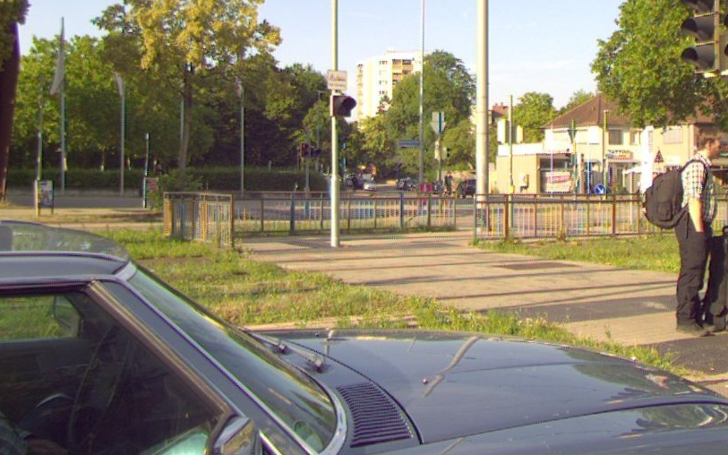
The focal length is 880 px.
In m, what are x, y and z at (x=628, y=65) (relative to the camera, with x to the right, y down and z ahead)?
(16.21, -9.55, 53.25)

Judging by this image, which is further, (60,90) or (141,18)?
(60,90)

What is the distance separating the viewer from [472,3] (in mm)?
21368

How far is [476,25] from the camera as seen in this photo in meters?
21.3

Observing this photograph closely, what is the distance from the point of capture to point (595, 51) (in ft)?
190

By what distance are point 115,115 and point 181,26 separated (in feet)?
114

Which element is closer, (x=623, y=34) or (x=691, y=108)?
(x=623, y=34)

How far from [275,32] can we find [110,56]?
5.86 metres

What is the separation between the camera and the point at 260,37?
31.5m

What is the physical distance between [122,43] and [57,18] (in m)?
24.2

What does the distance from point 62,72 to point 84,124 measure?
174 inches

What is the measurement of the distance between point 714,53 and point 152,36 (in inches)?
910

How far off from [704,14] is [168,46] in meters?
24.8

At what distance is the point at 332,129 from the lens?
77211 mm

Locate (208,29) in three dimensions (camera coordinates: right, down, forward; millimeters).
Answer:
(-5945, -7291, 33290)

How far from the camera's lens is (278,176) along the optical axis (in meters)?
53.3

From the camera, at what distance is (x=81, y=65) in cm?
6060

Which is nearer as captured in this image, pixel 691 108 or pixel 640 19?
pixel 640 19

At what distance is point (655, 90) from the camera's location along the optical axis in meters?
54.7

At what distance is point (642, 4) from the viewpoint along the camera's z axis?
52.8m

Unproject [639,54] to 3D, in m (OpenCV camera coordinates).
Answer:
(16.67, -10.07, 52.28)

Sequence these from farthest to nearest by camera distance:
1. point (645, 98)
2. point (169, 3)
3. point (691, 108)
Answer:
point (691, 108) > point (645, 98) > point (169, 3)

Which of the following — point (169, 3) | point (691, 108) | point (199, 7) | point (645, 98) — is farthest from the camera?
point (691, 108)
